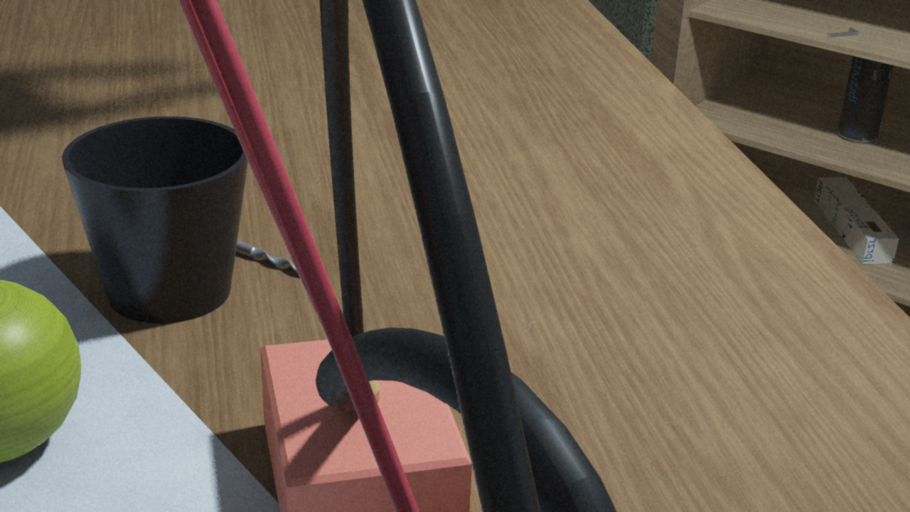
Okay, the cup @ column 164, row 228 versus point column 837, row 68: which one's closer to the camera? Answer in JSON. -> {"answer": "cup @ column 164, row 228"}
Q: distance between the cup @ column 164, row 228 and point column 498, row 281? Use inches. Answer in JSON. -> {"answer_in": 7.0}
Point column 1, row 406 is how far from point column 748, row 199? Use inches. Answer in JSON. -> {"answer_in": 17.9}
Check whether the distance from the camera to point column 445, row 26 exceeds 17 inches. Answer in JSON. -> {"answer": true}
In this image, is point column 498, row 281 over 60 inches away from the camera? Answer in JSON. -> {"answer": false}
